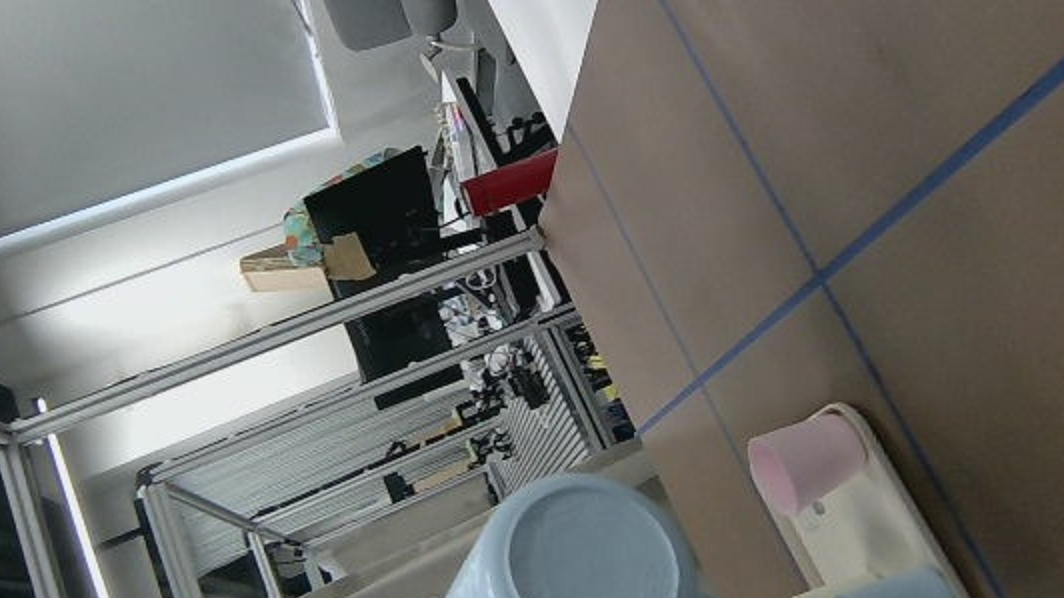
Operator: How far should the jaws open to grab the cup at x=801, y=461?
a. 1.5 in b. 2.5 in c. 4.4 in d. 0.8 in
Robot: b. 2.5 in
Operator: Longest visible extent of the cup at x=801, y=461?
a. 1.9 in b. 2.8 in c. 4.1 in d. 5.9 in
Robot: c. 4.1 in
